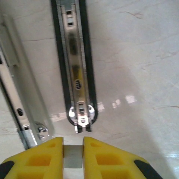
1. How much should the hand move in the plane at right angles to the fingers to point right at the small grey metal staple strip located at column 73, row 158?
0 mm right; 7 mm down
2. i need the depth for the small grey metal staple strip located at column 73, row 158
A. 58 mm
B. 92 mm
B.
